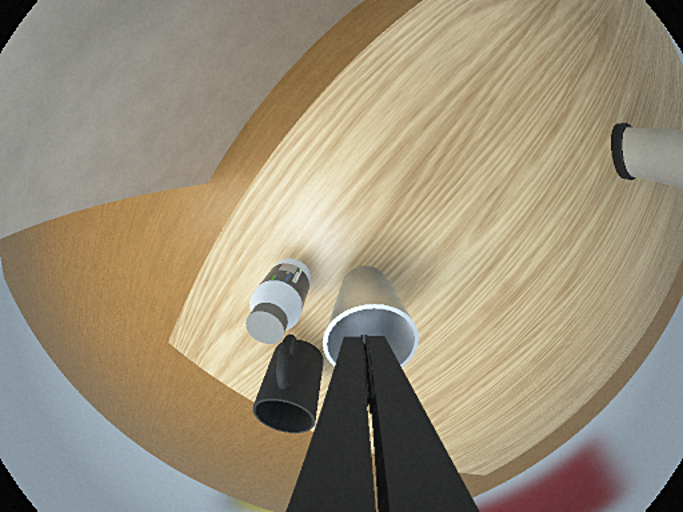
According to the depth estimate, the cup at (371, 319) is 0.240 m from the camera.
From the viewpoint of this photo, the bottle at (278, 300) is 0.182 m away.
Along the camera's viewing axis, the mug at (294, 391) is 0.209 m out.
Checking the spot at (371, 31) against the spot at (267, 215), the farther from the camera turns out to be the spot at (371, 31).
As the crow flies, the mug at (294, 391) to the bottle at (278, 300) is 0.100 m.
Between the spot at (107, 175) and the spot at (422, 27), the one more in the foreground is the spot at (422, 27).
